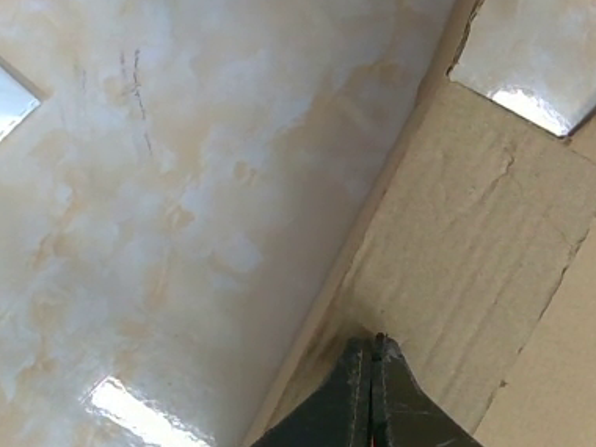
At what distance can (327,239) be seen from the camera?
23.5 cm

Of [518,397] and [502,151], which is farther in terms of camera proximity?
[518,397]

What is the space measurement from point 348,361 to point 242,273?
0.117 m

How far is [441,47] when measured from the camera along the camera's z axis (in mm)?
224

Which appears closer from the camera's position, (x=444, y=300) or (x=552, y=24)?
(x=444, y=300)

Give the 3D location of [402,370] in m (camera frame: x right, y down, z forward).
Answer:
(0.020, 0.029, 0.116)

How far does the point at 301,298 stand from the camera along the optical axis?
0.237 metres

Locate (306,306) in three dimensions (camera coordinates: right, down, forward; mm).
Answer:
(4, 32, 237)

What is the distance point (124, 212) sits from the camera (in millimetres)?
232

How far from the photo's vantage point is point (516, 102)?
230 millimetres

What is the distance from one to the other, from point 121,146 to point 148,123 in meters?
0.013

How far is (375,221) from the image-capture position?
0.144 metres

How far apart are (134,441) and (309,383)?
124 millimetres

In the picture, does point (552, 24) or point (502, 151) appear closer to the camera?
point (502, 151)

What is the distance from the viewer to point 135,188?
0.231 m

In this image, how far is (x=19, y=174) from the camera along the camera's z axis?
0.753 ft

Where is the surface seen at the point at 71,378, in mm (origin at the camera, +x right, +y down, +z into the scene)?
(-86, 59, 239)

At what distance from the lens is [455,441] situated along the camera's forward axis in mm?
81

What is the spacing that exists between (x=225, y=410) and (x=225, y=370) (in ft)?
0.054

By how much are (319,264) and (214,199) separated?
0.046 meters

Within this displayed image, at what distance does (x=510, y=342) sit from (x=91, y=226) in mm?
156
